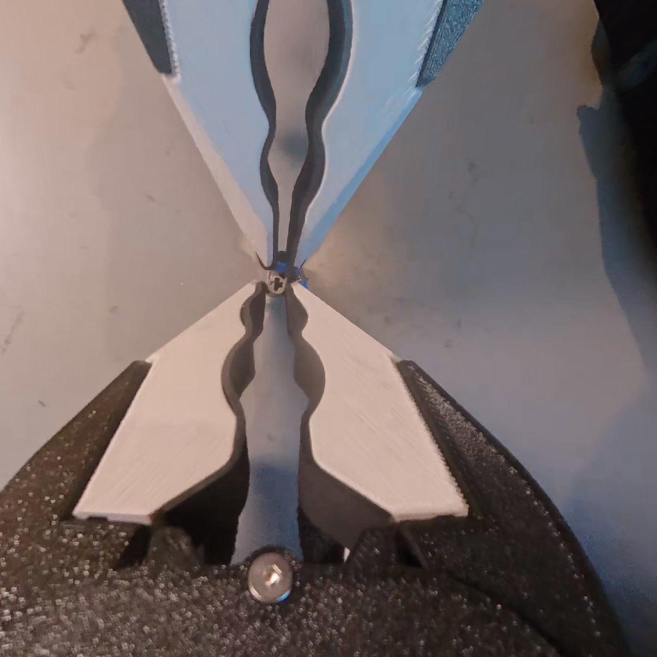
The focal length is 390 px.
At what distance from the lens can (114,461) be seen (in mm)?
67

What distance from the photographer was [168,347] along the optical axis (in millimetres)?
97

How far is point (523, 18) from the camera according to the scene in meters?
0.212

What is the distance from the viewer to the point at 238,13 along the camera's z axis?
81 mm

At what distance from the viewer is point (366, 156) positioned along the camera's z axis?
4.25 inches

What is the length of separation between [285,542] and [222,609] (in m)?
0.114

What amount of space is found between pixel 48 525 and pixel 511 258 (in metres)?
0.199

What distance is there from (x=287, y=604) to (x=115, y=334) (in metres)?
0.121

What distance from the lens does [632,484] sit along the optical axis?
0.201 metres

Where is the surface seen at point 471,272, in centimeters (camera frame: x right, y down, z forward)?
(6.3, -2.6, 18.8)

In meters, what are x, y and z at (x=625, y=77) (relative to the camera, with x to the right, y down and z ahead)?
(0.137, -0.119, 0.204)

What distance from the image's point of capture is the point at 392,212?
0.589 ft

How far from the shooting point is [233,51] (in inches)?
3.36

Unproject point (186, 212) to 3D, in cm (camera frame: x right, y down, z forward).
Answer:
(-5.8, -4.7, 15.2)

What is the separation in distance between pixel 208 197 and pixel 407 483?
133 millimetres

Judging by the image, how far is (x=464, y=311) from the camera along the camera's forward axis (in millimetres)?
185
